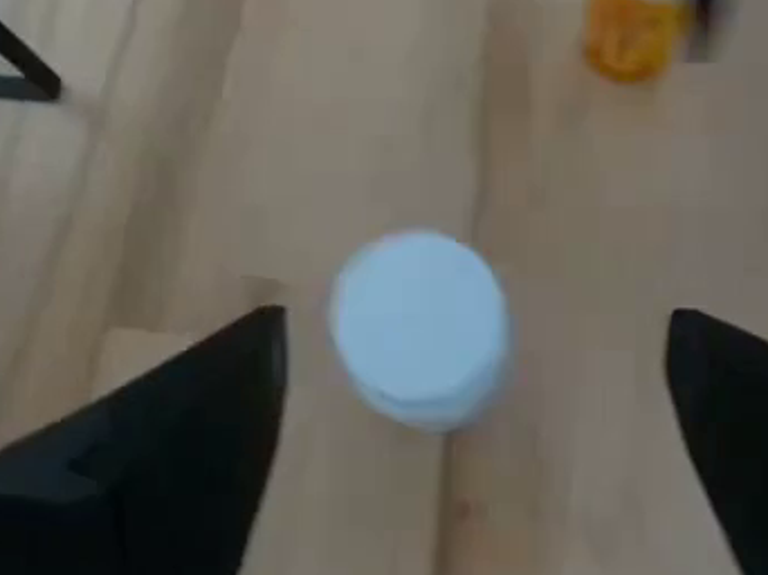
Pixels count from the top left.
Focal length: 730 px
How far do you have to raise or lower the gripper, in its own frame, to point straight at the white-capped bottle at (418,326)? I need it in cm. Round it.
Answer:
3 down
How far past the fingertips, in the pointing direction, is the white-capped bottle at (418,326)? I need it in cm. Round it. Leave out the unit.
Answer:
7
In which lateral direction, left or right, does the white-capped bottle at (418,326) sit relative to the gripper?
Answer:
left
